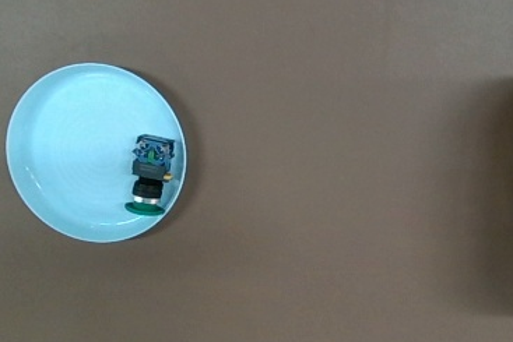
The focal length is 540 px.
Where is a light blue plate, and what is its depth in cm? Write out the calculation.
Pixel: (77, 120)
Opposite edges: (35, 213), (157, 91)
Apparent span = sqrt((157 - 35)**2 + (213 - 91)**2) = 173 px
True span ~ 18.2 cm
Depth = focal length * true span / apparent span = 540 * 18.2 / 173 = 56.8 cm
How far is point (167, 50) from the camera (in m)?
0.55
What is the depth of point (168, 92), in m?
0.55
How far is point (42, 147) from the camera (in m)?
0.56
